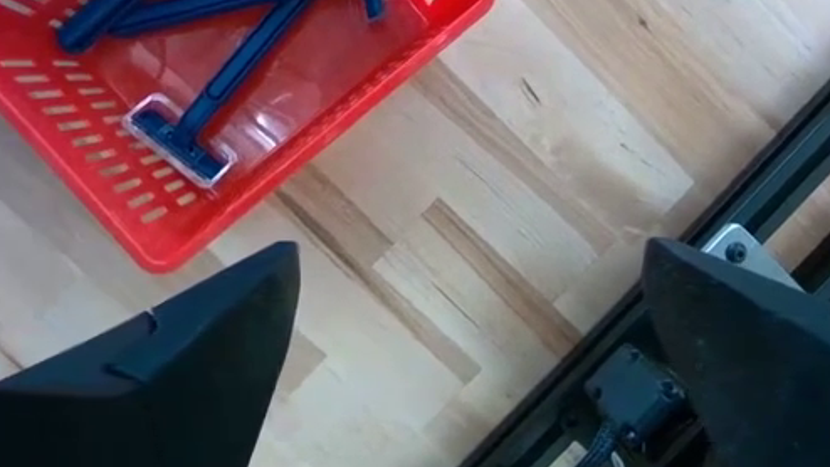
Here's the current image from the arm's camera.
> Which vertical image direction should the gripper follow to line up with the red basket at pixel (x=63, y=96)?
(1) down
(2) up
2
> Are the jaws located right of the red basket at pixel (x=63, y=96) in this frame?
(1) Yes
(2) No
1
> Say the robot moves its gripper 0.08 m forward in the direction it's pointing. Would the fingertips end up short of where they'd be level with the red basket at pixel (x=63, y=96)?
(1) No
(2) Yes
2
